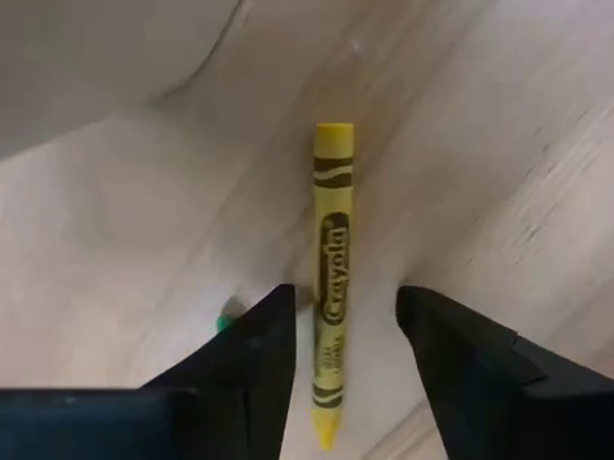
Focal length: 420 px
The yellow crayon at column 334, row 276 — depth?
=> 97 millimeters
Camera distance of pixel column 589, row 64?
=> 83 millimeters
how far away is pixel column 291, row 141 from the yellow crayon at column 334, row 276
=> 33 millimeters
How far from the camera would you say pixel column 360, row 63 is?
=> 86 millimeters
From this vantage point, how far off is pixel column 472, row 284?
=> 101 millimeters
From pixel column 340, row 268, how far is pixel column 397, row 230?
=> 16 millimeters
